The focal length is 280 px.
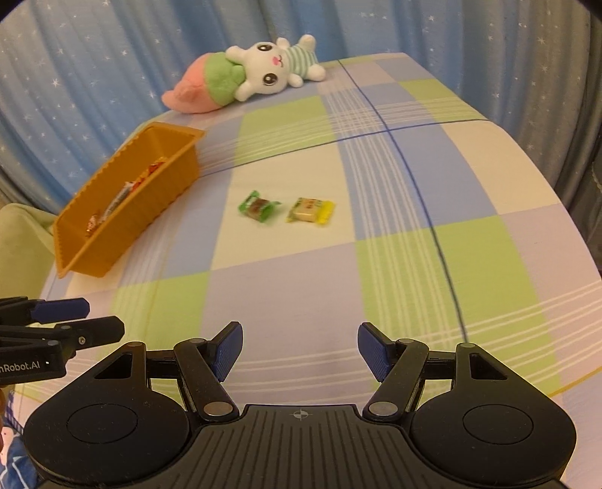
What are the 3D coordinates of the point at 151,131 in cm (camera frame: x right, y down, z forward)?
(-27.2, -23.5, 42.2)

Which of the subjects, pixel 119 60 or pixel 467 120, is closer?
pixel 467 120

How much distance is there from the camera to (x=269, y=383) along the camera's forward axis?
19.7 cm

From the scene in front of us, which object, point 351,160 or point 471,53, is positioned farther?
point 471,53

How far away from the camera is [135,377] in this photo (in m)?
0.062

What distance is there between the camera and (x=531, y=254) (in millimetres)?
189

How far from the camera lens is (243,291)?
0.823ft

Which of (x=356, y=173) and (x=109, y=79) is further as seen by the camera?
(x=109, y=79)

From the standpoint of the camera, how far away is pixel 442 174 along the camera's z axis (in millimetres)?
269

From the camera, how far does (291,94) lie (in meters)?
0.478

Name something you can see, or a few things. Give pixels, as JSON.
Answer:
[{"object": "pale green cushion", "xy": [19, 240]}]

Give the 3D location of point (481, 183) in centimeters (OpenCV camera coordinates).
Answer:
(19.2, -8.2, 24.8)

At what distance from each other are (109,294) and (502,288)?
0.424 meters

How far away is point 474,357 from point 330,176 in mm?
267

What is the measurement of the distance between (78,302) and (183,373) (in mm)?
198

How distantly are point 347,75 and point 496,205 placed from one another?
1.394 feet

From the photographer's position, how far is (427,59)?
625 mm

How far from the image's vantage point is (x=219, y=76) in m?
0.449
